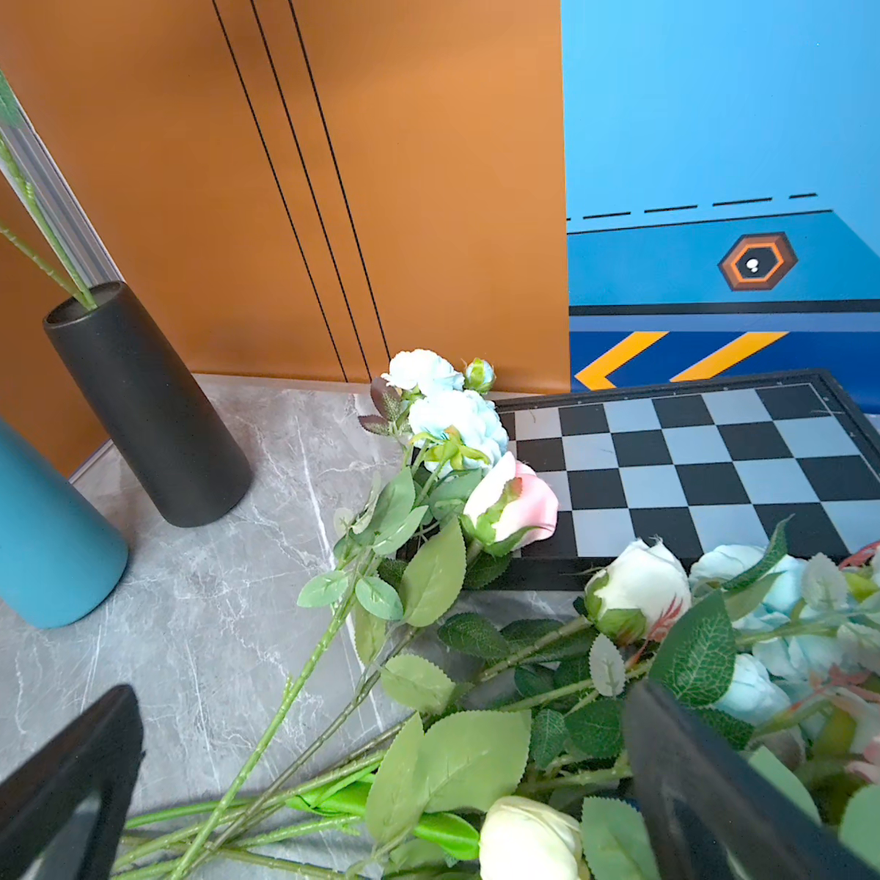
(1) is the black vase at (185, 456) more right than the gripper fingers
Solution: no
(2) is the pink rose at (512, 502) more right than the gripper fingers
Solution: yes
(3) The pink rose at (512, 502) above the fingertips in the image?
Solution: yes
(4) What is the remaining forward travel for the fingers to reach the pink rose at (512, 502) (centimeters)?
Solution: 19.5 cm
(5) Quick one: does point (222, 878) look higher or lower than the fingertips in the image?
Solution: lower
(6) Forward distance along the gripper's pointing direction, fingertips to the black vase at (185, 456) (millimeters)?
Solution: 320 mm
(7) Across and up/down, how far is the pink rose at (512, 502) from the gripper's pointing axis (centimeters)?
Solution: 7.9 cm to the right, 8.8 cm down
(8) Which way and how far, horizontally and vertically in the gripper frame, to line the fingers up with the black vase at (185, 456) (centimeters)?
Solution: 17.9 cm to the left, 12.9 cm down
